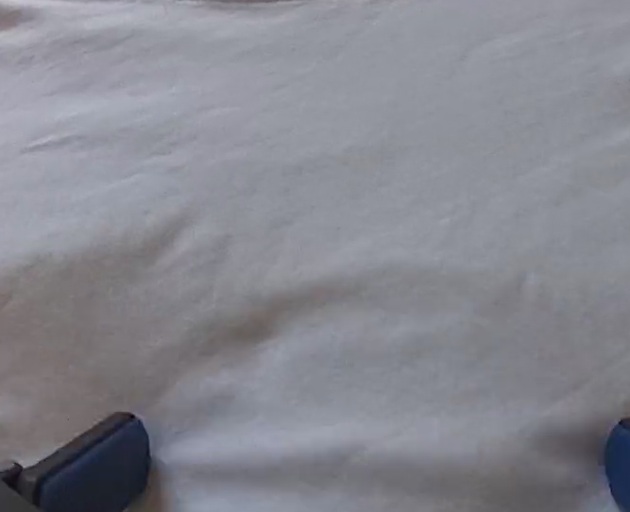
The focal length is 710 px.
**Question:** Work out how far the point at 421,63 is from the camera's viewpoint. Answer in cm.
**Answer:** Approximately 21.5 cm

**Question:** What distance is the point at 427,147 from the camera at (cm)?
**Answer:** Approximately 19.2 cm

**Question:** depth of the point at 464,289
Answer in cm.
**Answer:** Approximately 16.4 cm

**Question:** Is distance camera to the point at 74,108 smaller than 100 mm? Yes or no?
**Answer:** No

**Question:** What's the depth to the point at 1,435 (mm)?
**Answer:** Approximately 144 mm

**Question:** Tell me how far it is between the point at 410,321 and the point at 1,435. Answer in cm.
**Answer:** Approximately 9.8 cm

